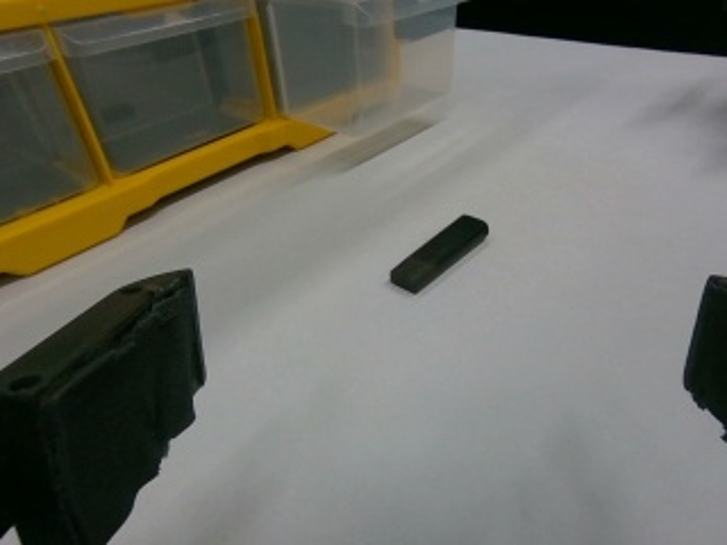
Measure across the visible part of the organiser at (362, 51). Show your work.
Real size: about 13.0 cm
Opposite edges: (276, 66), (450, 66)
Apparent size = 450 - 276 = 174 px
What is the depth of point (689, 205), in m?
0.28
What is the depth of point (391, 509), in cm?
14.8
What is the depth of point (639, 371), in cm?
18.7
